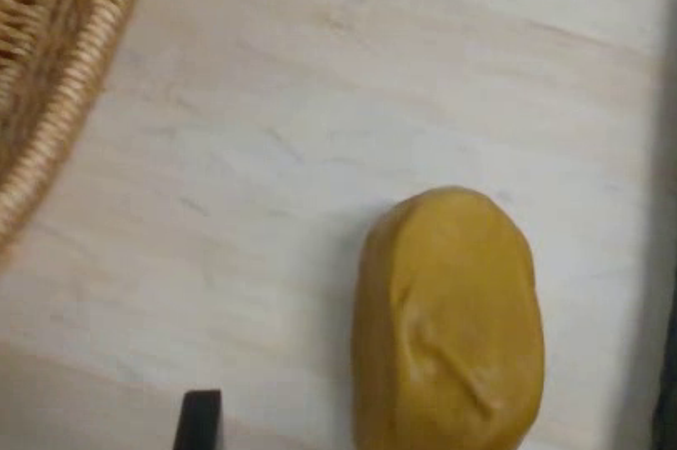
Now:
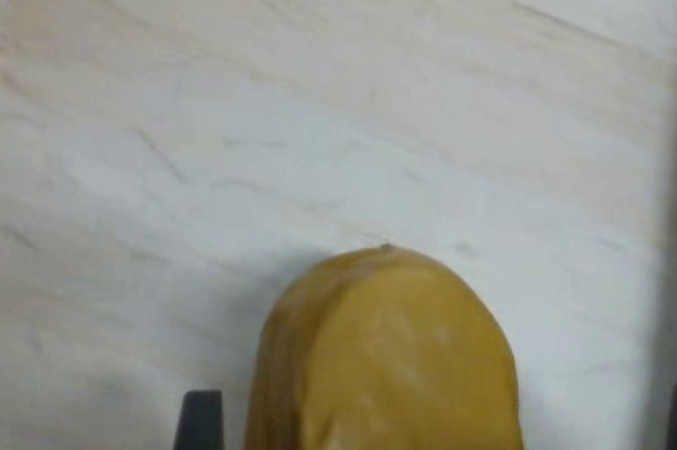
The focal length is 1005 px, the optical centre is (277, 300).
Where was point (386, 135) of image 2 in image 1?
[441, 121]
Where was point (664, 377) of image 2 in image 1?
[653, 276]
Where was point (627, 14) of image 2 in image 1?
[615, 24]
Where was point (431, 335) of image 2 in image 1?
[472, 236]
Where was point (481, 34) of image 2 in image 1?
[506, 46]
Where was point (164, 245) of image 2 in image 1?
[290, 205]
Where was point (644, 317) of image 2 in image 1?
[638, 237]
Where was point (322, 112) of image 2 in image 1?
[395, 108]
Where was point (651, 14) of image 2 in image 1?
[632, 22]
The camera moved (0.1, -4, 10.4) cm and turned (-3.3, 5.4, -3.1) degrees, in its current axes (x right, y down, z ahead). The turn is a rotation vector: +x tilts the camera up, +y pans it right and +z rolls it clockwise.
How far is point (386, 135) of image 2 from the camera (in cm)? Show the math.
Match in image 1: (441, 121)
Lens distortion: small
Corrected for the turn = (441, 121) rotated by (3.3, -5.4, 3.1) degrees = (357, 70)
Shift in y = 70 − 135 = -65 px
Pixels from centre = 70 − 300 = -230 px
Depth = (focal length × move down − pixels from centre × move ahead) / shift = (1005 × (-4) − (-230) × 10.4) / (-65) = (-4020 − (-2392)) / (-65) = -1628 / (-65) = 25.0 cm
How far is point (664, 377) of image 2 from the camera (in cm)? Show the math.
Match in image 1: (653, 276)
Lens distortion: small
Corrected for the turn = (653, 276) rotated by (3.3, -5.4, 3.1) degrees = (551, 237)
Shift in y = 237 − 377 = -140 px
Pixels from centre = 237 − 300 = -63 px
Depth = (focal length × move down − pixels from centre × move ahead) / shift = (1005 × (-4) − (-63) × 10.4) / (-140) = (-4020 − (-655.2)) / (-140) = -3364.8 / (-140) = 24.0 cm
